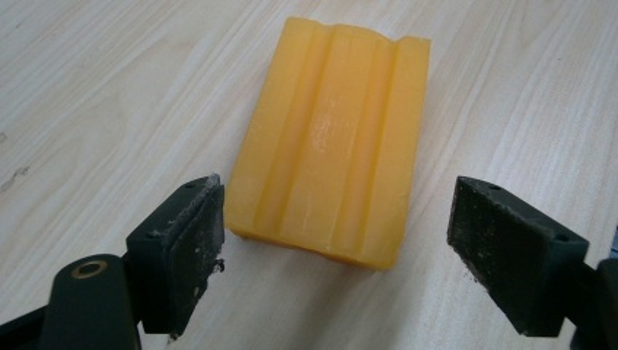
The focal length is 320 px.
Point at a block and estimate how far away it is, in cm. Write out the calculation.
Position in the image: (331, 137)
Edge pixels: (248, 126), (415, 156)
Apparent span = √((415 − 248)² + (156 − 126)²) = 170 px
Actual span ≈ 6.9 cm
Depth = focal length × actual span ÷ apparent span = 320 × 6.9 ÷ 170 = 13.0 cm
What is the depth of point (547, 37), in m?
0.18
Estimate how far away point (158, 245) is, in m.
0.06
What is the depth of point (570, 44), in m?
0.18
